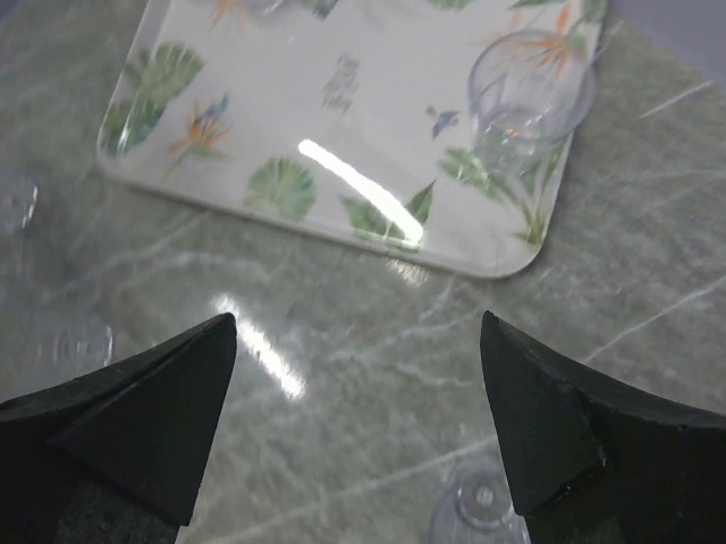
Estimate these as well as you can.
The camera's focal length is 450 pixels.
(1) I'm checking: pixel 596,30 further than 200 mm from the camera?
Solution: yes
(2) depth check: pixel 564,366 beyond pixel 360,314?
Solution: no
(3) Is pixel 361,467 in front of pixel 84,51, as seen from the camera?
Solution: yes
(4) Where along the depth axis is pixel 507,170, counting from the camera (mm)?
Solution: 388 mm
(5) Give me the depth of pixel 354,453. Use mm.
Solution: 379 mm
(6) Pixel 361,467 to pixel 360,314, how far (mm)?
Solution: 130 mm
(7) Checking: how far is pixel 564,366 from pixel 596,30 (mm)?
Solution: 400 mm
